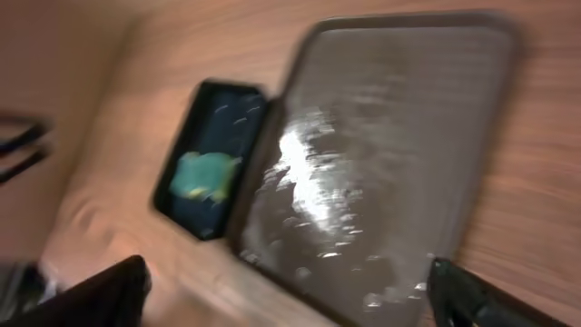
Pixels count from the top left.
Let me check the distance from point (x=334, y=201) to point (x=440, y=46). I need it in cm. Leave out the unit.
24.0
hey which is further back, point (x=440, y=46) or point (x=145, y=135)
point (x=145, y=135)
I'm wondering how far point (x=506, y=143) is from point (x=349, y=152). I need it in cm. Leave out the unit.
17.3
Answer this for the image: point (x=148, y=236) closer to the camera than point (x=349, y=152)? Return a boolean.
false
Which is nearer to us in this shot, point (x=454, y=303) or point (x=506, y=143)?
point (x=454, y=303)
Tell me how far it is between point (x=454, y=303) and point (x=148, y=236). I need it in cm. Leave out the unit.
61.1
